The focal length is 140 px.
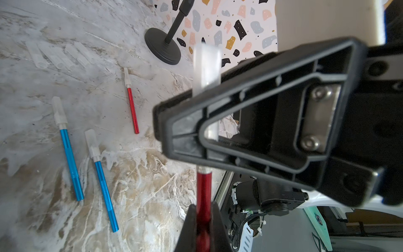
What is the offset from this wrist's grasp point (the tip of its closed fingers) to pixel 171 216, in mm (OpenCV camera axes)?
(-50, 91, 155)

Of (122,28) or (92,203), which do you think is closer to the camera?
(92,203)

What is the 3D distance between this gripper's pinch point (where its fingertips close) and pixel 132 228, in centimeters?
17.1

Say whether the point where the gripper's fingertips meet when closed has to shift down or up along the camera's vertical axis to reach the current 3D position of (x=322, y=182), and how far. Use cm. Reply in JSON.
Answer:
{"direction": "up", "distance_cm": 2.5}

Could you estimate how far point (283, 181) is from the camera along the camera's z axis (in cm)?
7.1

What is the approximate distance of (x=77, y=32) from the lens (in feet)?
0.91

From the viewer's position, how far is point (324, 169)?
0.07 m

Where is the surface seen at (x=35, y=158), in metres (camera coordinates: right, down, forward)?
(-0.200, 0.031, 0.173)

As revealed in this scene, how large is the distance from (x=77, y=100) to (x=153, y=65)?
204mm

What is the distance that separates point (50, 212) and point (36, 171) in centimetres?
4.9

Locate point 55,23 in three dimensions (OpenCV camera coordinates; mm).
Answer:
(-259, -181, 255)

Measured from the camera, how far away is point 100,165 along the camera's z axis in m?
0.21

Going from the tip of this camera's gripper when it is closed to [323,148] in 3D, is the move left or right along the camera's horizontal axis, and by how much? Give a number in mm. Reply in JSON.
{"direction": "right", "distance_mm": 58}

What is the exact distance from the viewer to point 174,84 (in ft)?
1.31

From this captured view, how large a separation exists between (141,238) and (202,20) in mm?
621

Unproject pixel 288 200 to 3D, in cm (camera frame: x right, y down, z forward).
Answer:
(16.4, 12.1, 26.3)

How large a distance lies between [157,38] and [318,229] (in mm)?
998

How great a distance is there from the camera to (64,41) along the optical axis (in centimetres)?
25.2

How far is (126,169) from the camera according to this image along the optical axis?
9.21 inches

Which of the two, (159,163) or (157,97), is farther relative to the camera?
(157,97)

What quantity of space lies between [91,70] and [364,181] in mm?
362

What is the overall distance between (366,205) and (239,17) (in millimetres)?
568

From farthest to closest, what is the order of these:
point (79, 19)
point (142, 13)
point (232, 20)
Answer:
point (232, 20) → point (142, 13) → point (79, 19)

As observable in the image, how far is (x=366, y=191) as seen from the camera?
0.06 meters

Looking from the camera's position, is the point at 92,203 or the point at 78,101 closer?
the point at 92,203

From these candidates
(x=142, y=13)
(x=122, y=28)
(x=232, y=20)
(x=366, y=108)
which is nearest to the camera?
(x=366, y=108)

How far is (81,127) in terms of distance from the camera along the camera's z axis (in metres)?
0.22
